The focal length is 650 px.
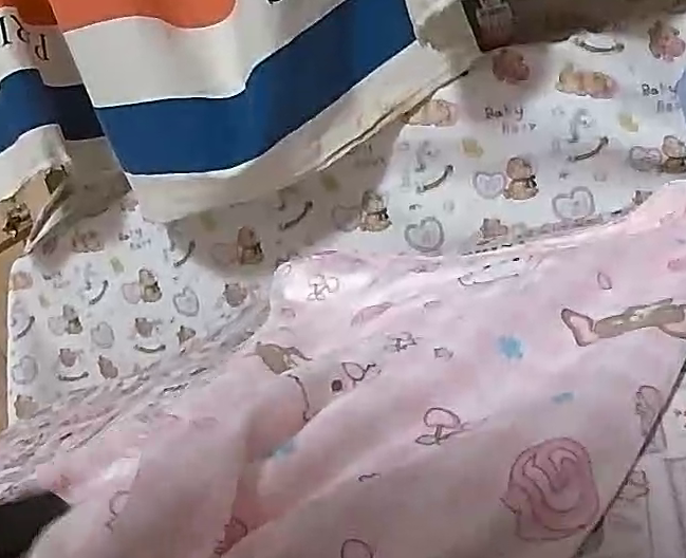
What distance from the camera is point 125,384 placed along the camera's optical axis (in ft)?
1.651

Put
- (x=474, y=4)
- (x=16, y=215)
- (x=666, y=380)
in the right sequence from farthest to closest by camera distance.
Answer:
(x=16, y=215) → (x=474, y=4) → (x=666, y=380)

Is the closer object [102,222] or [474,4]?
[474,4]

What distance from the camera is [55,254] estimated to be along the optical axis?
69.6 centimetres

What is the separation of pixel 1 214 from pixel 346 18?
0.700 meters

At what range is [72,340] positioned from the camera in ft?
2.380

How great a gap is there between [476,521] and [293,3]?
43.3 centimetres

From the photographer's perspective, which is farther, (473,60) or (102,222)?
(102,222)

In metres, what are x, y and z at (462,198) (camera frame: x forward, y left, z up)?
(0.543, -0.099, 0.071)

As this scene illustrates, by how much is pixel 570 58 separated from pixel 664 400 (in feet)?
1.244

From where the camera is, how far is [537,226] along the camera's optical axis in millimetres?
498

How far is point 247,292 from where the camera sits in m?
0.633

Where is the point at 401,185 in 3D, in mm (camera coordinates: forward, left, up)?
(559, -49, 82)

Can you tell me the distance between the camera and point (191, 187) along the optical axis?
0.522 metres

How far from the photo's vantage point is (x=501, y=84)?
0.500 m

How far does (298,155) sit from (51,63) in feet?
1.018

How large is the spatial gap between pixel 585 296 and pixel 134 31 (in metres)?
0.416

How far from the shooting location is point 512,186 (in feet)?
1.730

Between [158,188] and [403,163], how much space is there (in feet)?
0.681

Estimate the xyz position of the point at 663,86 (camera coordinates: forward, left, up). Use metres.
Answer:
(0.463, -0.250, 0.168)

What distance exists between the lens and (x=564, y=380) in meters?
0.190

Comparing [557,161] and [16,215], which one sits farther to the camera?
[16,215]

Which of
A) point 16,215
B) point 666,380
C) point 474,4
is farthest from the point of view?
point 16,215
